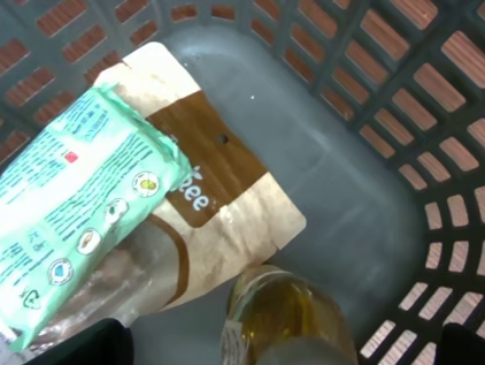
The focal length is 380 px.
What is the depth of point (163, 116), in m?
0.22
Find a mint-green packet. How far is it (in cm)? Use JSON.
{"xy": [23, 240], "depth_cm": 17.5}
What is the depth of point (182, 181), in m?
0.20
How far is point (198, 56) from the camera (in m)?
0.25
